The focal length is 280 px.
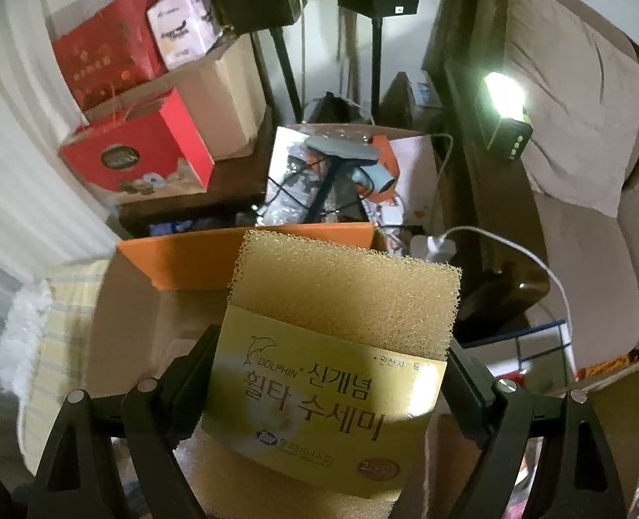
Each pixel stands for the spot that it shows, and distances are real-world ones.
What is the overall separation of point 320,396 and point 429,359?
0.106 feet

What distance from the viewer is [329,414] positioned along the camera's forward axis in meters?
0.071

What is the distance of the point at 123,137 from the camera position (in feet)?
1.381

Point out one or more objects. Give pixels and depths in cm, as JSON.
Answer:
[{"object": "sponge", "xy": [343, 309], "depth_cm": 8.0}]

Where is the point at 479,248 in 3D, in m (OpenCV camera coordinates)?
(0.217, -0.014, 0.336)

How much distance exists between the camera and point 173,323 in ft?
0.896

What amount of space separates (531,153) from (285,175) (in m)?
0.546

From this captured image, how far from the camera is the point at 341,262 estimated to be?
8.5 cm

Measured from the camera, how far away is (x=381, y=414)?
69 mm

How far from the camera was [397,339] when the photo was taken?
0.074 metres

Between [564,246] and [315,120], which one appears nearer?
[564,246]

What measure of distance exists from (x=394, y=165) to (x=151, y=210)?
577 mm

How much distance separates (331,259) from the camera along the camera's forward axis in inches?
3.40

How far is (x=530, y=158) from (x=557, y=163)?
0.081 meters

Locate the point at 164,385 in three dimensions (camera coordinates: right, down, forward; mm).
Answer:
(-48, 39, 71)

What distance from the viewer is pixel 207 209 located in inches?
23.77

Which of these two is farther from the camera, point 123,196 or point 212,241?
point 123,196

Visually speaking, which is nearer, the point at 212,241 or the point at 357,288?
the point at 357,288
